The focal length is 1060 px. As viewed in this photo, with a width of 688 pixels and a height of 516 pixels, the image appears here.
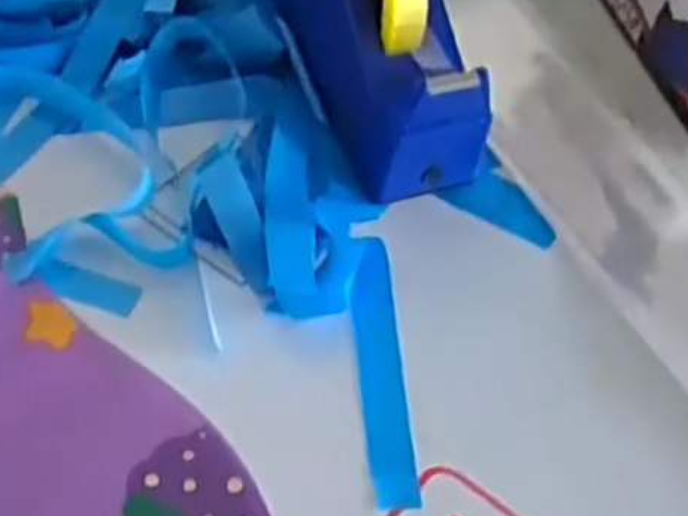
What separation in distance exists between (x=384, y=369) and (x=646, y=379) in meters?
0.144

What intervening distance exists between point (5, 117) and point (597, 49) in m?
0.410

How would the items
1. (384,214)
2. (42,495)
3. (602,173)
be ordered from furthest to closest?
(602,173) → (384,214) → (42,495)

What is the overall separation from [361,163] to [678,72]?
0.750 feet

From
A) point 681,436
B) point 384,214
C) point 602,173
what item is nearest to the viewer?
point 681,436

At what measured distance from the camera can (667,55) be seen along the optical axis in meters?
0.720

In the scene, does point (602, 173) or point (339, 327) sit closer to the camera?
point (339, 327)

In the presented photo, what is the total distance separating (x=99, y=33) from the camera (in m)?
0.690

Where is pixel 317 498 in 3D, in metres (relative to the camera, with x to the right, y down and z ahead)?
(-0.014, 0.121, 0.528)

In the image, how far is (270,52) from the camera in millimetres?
698

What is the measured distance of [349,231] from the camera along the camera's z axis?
2.069 ft

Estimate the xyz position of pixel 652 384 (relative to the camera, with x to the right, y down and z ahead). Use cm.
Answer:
(16.8, 6.9, 58.1)

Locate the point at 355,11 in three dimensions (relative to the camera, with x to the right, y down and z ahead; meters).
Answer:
(0.007, -0.147, 0.630)

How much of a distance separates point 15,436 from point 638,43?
0.497 meters

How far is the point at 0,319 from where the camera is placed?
567mm

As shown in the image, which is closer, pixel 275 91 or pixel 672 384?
pixel 672 384

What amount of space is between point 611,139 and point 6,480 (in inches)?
18.16

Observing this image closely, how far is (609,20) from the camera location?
0.775 metres

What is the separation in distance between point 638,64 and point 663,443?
0.299 m

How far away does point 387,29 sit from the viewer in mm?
621

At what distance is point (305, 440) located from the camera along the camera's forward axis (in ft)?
1.797

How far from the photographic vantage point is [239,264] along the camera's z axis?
60.0 cm

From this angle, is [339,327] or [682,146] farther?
[682,146]
